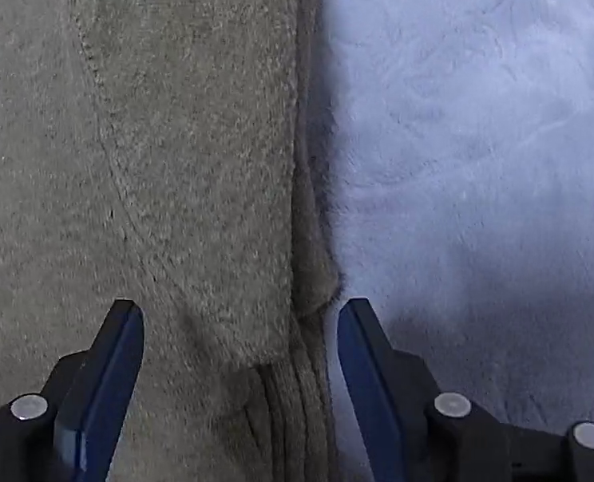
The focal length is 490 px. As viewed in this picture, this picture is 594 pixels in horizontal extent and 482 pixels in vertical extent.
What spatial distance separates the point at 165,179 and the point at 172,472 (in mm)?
99

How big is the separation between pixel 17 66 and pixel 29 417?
16.4cm

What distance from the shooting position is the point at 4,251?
167 millimetres

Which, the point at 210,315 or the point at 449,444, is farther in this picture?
the point at 210,315

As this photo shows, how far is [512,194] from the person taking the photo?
14.5 centimetres

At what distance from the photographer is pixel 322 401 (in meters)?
0.158

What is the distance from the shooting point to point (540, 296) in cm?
14.2

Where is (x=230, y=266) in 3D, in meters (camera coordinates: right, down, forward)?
(-0.018, 0.007, 0.134)

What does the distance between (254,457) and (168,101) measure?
0.377ft

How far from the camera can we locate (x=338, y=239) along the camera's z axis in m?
0.164

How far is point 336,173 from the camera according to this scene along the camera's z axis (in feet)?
0.539

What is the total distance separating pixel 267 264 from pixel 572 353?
0.336 feet

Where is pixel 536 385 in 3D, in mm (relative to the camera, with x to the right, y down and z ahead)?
(78, 48, 142)

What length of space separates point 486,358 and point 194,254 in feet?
0.320

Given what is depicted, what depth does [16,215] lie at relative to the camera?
166 mm

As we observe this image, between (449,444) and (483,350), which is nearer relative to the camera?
(449,444)

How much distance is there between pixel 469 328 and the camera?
15.0 cm

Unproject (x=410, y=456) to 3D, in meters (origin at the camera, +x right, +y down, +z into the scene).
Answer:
(0.019, 0.035, 0.074)

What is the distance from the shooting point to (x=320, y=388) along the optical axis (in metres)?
0.159

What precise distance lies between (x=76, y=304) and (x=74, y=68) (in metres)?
0.086

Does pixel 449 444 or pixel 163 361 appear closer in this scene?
pixel 449 444
